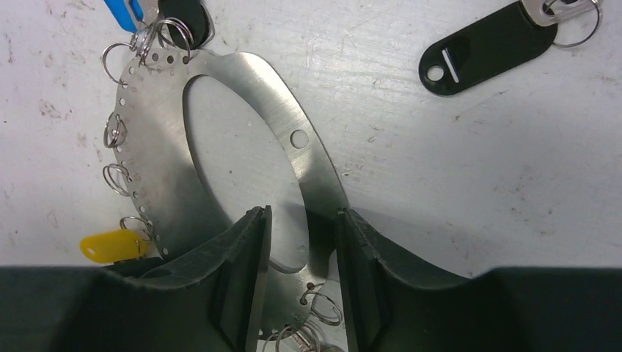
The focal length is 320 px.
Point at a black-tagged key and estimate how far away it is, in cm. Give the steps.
Pixel: (502, 42)
Opposite edges: (474, 22), (499, 73)
Apparent span = sqrt((499 - 474)**2 + (73 - 22)**2) = 57 px
True span ~ 2.2 cm
Depth = focal length * true span / apparent span = 320 * 2.2 / 57 = 12.4 cm
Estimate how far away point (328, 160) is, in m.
0.152
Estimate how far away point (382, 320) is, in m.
0.062
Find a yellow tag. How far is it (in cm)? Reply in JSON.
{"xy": [108, 247], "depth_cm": 18.9}
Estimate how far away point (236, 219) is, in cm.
17.5
